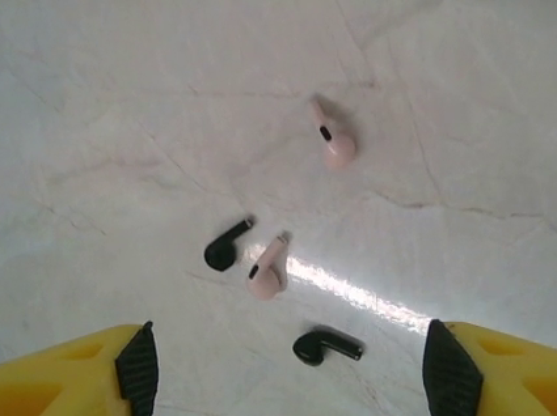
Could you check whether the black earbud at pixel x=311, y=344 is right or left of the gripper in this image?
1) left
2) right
2
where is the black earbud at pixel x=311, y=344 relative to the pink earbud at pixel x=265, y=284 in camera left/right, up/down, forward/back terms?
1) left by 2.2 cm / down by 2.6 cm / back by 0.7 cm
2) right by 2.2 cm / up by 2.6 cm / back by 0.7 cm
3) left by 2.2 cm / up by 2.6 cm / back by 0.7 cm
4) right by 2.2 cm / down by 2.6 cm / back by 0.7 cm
4
